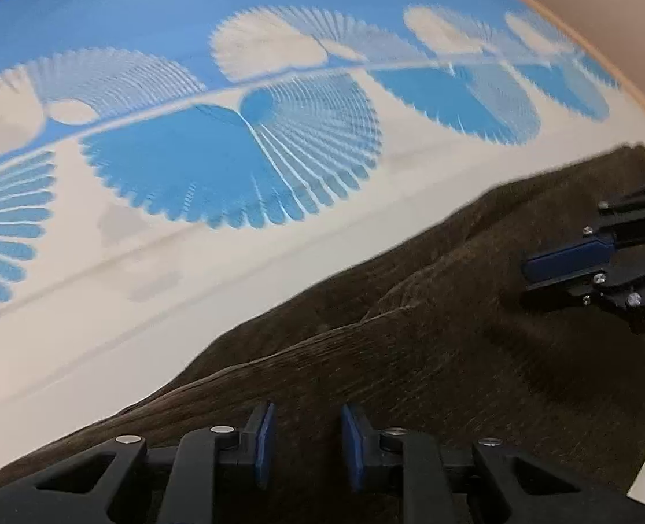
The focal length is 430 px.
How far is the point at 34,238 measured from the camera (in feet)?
0.800

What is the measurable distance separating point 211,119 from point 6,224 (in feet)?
0.604

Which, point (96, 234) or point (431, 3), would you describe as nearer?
point (96, 234)

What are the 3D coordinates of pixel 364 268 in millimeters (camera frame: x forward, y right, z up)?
(264, 26, -4)

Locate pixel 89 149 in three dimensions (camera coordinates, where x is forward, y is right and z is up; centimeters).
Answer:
(29.5, -18.0, 9.2)

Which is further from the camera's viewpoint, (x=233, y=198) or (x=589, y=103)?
(x=589, y=103)

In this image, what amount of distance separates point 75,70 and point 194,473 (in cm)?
41.9

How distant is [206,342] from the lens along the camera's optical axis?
237 mm

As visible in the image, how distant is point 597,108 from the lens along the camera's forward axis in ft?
1.997

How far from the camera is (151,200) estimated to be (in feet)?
0.928

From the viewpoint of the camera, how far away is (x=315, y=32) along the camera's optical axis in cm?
47.4

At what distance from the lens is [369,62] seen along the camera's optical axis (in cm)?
45.8

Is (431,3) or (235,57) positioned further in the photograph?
(431,3)

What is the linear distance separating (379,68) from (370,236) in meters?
0.252

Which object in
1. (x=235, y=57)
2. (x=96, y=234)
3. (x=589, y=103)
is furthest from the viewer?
(x=589, y=103)

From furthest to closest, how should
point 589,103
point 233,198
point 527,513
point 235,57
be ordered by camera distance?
point 589,103
point 235,57
point 233,198
point 527,513

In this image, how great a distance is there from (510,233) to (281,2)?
1.415 feet

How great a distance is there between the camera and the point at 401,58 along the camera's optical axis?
0.485 meters

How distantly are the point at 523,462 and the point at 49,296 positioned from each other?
25.7 centimetres

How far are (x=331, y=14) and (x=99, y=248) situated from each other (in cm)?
44.7

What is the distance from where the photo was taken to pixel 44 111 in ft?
1.016

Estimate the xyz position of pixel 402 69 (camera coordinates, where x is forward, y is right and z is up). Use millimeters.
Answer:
(470, 94, 229)

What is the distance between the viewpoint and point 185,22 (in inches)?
17.04
